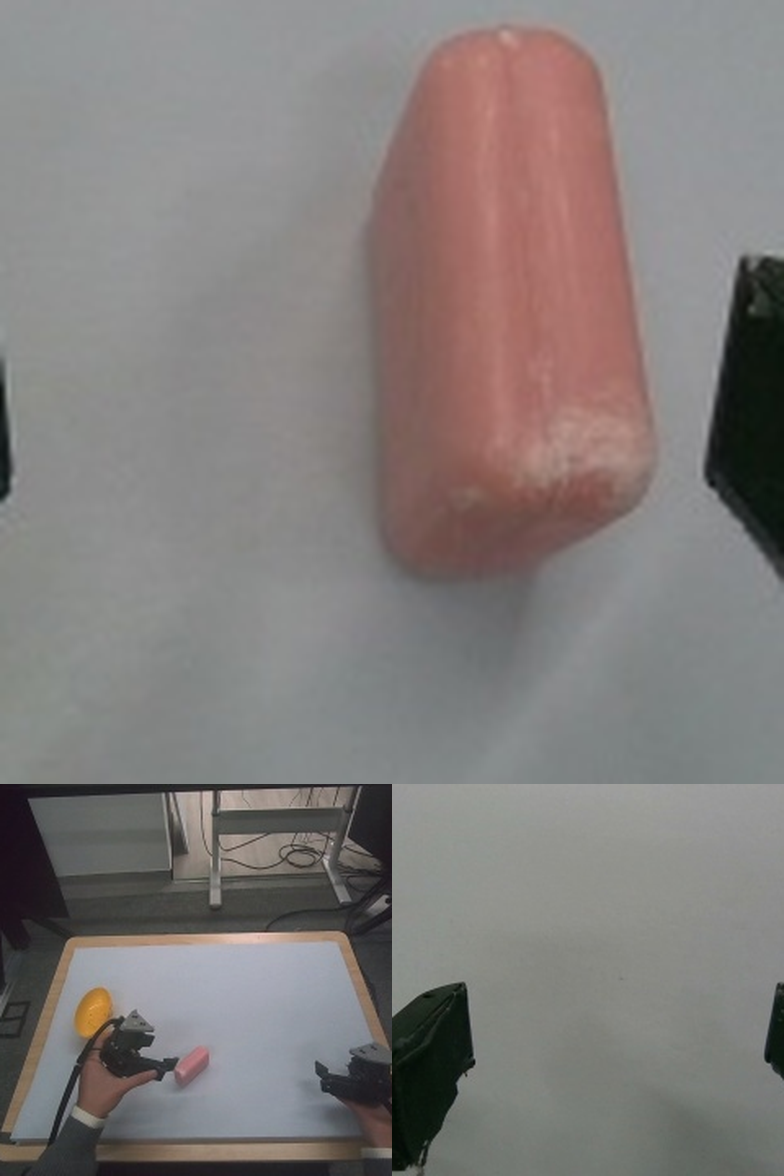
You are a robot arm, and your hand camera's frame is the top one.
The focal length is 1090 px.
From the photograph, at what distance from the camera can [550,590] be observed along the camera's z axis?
0.195 m

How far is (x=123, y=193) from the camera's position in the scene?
20.6cm

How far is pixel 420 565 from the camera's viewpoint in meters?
0.184

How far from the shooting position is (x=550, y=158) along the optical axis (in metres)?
0.162

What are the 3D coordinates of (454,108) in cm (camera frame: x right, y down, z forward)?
(0.9, -4.3, 16.6)

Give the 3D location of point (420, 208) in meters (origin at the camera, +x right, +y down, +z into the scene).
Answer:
(0.004, -0.028, 0.169)

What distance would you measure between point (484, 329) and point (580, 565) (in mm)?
63

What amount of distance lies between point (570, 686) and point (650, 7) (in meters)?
0.150

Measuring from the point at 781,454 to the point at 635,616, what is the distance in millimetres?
101

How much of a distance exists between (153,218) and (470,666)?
3.95 inches

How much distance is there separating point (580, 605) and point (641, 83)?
0.376 feet

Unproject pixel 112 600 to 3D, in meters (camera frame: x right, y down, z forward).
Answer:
(-0.047, 0.035, 0.179)

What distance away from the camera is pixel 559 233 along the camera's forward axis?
0.158 metres

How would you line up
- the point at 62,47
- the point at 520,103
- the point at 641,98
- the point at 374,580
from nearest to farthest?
the point at 520,103 → the point at 374,580 → the point at 62,47 → the point at 641,98

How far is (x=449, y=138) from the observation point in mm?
165

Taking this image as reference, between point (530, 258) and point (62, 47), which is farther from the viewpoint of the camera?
point (62, 47)

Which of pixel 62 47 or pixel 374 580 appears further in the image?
pixel 62 47

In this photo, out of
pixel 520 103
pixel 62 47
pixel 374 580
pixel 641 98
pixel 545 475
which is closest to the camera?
pixel 545 475

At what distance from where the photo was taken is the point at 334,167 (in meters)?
0.217

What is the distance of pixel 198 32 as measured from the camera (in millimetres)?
222

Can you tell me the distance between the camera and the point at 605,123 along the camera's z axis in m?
0.170

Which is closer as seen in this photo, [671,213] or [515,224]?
[515,224]
